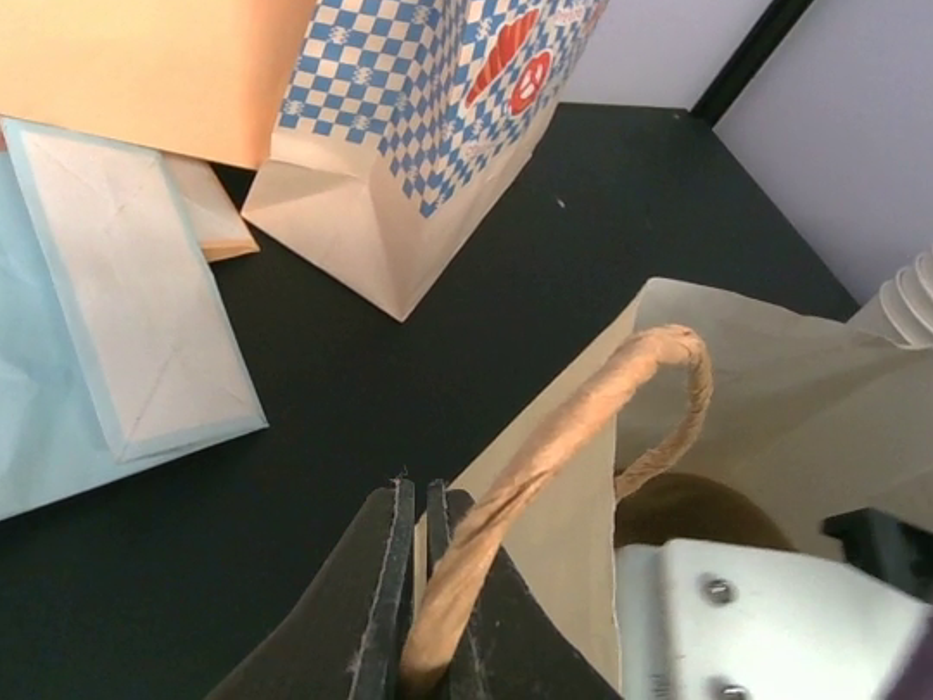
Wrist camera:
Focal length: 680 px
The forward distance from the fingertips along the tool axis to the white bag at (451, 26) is 13in.
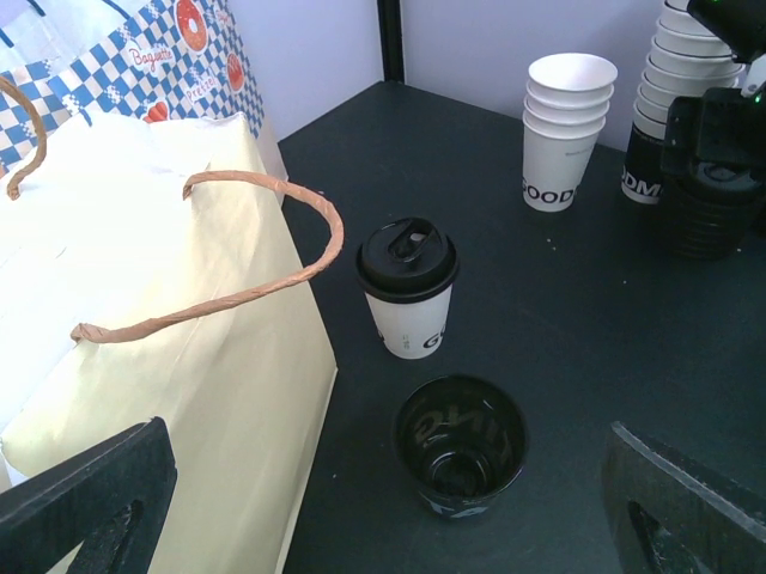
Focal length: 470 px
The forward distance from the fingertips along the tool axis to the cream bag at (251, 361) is 6in.
